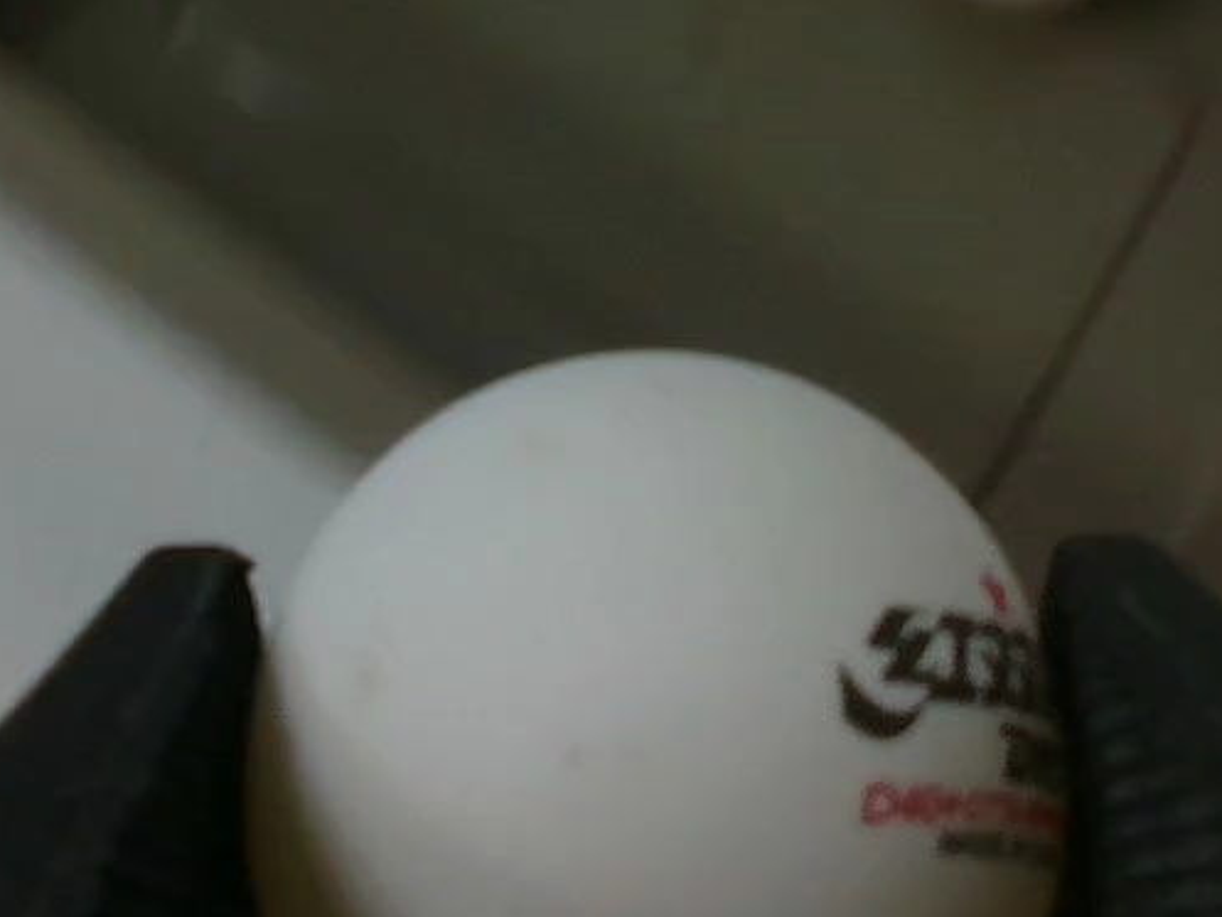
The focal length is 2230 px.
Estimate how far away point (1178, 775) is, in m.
0.092
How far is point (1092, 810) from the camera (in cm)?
10.4
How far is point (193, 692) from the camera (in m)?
0.099
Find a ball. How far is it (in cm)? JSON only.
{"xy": [652, 716], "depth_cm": 9.5}
